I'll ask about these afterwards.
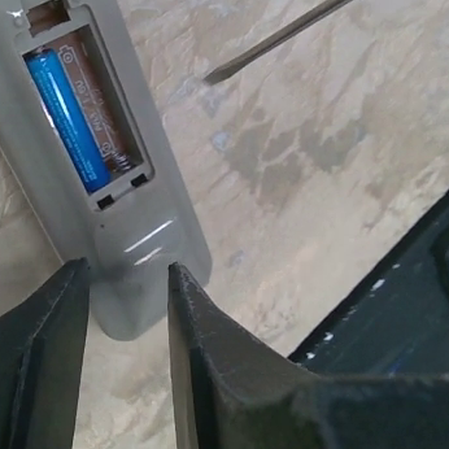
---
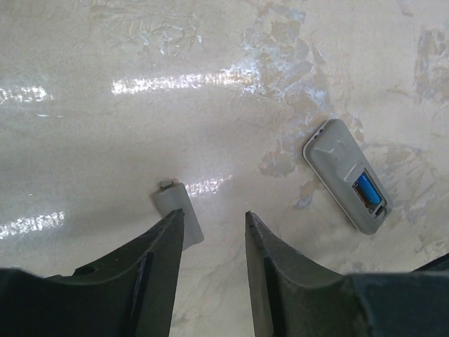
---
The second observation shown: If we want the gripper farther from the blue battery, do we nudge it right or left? Left.
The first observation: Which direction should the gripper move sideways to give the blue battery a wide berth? Right.
